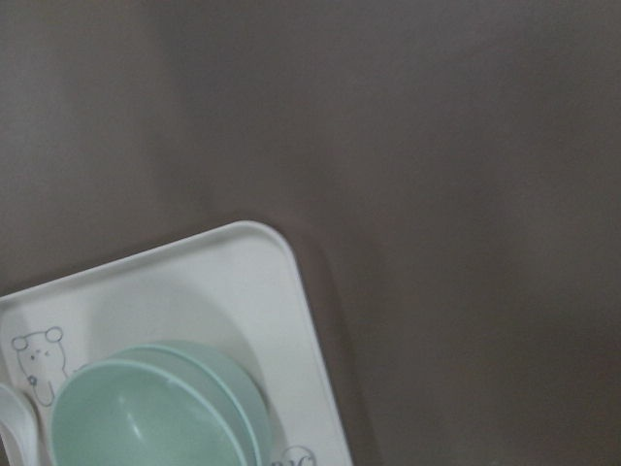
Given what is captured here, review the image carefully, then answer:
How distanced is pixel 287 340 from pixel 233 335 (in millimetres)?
41

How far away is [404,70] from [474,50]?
3.9 cm

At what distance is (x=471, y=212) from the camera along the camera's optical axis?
258 millimetres

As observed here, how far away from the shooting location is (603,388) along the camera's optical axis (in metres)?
0.245

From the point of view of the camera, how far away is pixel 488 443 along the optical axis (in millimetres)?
268

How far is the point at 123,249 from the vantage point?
33.7cm

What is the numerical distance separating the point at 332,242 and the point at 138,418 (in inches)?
7.28

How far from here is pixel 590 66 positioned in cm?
23.2

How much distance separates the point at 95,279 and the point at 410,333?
240mm

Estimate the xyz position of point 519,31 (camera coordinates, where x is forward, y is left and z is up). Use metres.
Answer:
(0.240, -0.111, 0.107)

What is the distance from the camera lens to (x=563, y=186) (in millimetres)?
241

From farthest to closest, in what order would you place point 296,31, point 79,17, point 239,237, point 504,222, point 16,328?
point 16,328 > point 79,17 > point 239,237 > point 296,31 > point 504,222

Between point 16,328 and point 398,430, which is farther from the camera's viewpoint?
point 16,328

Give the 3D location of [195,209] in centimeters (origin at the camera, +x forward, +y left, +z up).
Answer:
(31.4, 8.1, 1.6)

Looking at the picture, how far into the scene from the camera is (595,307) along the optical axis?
0.243 metres

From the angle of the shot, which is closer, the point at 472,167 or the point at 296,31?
the point at 472,167

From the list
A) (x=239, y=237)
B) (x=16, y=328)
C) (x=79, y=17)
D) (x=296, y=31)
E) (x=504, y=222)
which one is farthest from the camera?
(x=16, y=328)

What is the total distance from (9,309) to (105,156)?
0.166 metres

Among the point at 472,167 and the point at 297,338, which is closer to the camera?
the point at 472,167

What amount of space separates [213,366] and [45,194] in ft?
0.664

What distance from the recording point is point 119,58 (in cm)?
32.1

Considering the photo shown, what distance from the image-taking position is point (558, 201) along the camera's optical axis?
9.56 inches

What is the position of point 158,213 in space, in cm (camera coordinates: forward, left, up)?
(32.4, 11.0, 1.3)
